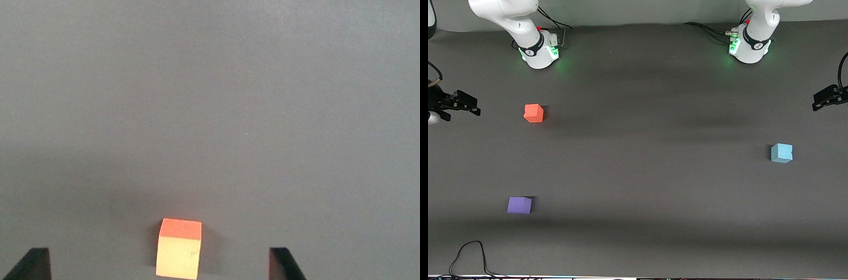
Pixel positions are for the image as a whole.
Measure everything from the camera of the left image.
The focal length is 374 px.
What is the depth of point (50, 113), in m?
0.563
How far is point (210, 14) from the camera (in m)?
0.521
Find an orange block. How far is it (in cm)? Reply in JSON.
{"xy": [179, 248], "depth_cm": 52.3}
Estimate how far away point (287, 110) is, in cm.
53.7
